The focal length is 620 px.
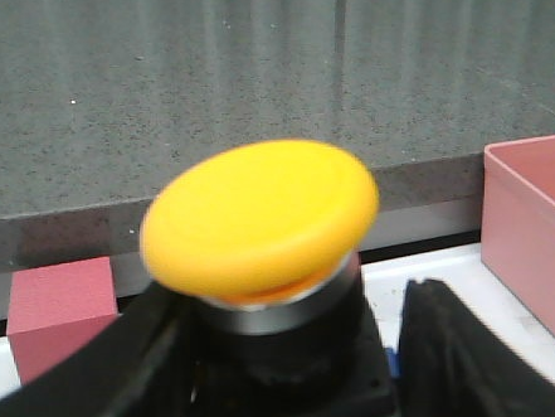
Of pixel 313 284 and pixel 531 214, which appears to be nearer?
pixel 313 284

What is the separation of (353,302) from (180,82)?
535 mm

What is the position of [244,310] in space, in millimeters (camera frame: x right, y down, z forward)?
(-5, 16, 99)

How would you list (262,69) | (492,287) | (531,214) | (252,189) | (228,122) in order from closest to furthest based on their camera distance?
(252,189), (531,214), (492,287), (228,122), (262,69)

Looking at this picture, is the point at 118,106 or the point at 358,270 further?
the point at 118,106

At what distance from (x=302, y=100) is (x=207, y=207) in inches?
19.05

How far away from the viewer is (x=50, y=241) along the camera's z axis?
421 millimetres

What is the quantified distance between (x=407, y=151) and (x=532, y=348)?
169 mm

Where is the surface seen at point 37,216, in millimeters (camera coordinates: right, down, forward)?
(-153, 4, 408)

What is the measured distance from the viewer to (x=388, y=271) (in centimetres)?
50.0

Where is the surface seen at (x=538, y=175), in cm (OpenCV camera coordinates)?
(21.1, -2.6, 49.1)

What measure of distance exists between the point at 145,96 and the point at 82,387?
52.4 centimetres

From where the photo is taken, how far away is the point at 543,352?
42.1 centimetres

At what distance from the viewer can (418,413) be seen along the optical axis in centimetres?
10.6

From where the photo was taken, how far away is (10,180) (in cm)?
44.3

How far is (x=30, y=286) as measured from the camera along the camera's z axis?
0.400 meters

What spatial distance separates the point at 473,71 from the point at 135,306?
0.621 m

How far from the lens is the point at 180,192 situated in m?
0.109

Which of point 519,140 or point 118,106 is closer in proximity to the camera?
point 519,140

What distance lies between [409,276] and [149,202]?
21.2 cm

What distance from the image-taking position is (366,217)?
0.331 ft

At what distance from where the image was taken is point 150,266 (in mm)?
101

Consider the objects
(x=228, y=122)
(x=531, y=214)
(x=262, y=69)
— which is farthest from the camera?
(x=262, y=69)
